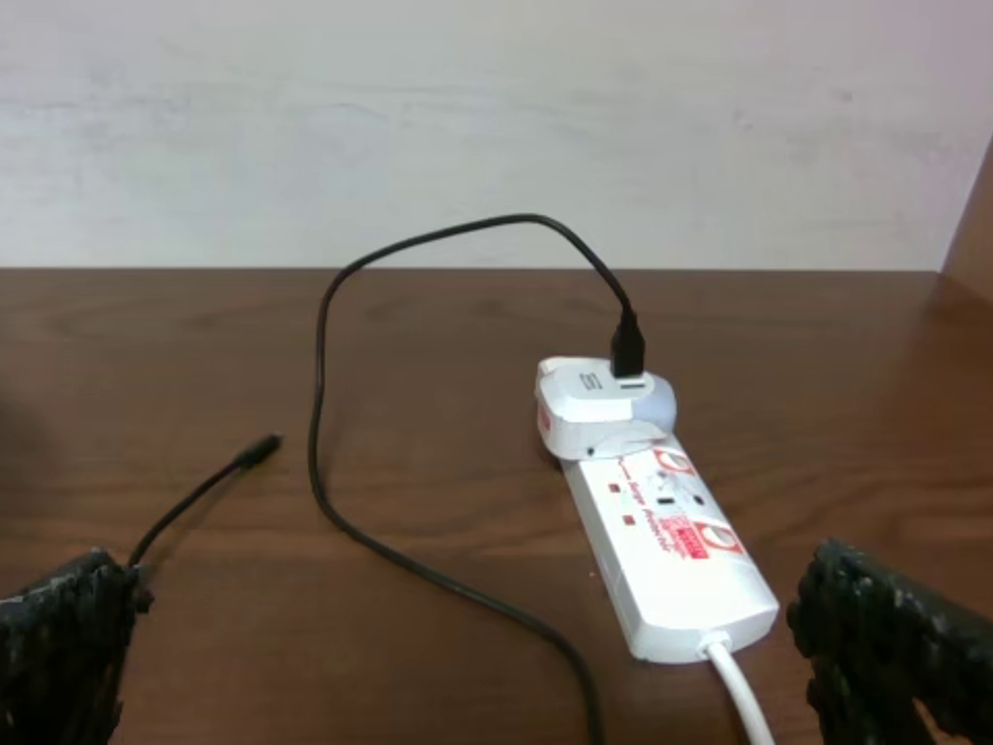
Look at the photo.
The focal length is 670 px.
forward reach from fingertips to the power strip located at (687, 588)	141 mm
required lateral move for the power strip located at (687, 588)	right
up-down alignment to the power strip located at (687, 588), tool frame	124 mm down
